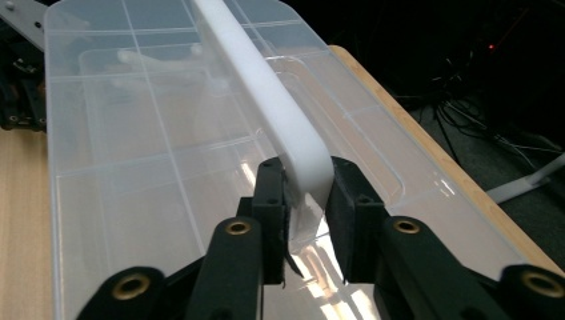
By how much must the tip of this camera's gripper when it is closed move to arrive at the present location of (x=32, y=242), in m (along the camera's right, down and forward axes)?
(-0.238, 0.069, 0.152)

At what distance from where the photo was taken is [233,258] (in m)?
0.060

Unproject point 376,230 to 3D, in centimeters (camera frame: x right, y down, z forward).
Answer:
(2.5, 1.8, 7.5)

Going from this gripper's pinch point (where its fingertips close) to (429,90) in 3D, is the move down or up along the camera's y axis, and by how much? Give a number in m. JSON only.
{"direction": "up", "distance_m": 0.384}

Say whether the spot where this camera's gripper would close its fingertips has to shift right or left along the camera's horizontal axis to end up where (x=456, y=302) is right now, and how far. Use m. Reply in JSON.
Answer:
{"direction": "right", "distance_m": 0.021}

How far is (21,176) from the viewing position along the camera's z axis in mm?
301

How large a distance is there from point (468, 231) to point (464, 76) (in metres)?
1.652

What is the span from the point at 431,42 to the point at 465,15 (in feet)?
0.569

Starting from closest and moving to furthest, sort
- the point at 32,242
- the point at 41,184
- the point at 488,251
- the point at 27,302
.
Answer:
the point at 27,302 < the point at 32,242 < the point at 41,184 < the point at 488,251

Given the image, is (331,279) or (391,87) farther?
(391,87)

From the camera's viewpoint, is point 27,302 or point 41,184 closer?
point 27,302

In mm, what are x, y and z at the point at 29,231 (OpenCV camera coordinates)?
(-237, 67, 270)

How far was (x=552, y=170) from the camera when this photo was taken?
1.295 m

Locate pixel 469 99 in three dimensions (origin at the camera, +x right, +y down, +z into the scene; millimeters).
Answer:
(1171, -378, 1794)

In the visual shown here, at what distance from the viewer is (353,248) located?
0.077 meters

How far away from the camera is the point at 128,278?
0.057 metres

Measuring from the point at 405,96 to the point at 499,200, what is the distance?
676 millimetres

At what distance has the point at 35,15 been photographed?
0.271 metres

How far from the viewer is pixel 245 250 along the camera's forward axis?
0.206ft

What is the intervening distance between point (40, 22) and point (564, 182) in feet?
6.795

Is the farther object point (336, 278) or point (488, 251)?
point (488, 251)

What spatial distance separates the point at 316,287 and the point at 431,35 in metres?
1.475

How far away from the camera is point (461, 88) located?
1732 millimetres

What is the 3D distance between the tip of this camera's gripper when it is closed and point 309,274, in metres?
0.201

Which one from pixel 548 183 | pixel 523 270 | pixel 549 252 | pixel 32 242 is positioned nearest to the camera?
pixel 523 270

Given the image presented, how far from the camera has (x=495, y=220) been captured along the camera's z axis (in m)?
0.383

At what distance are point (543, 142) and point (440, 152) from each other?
1.644m
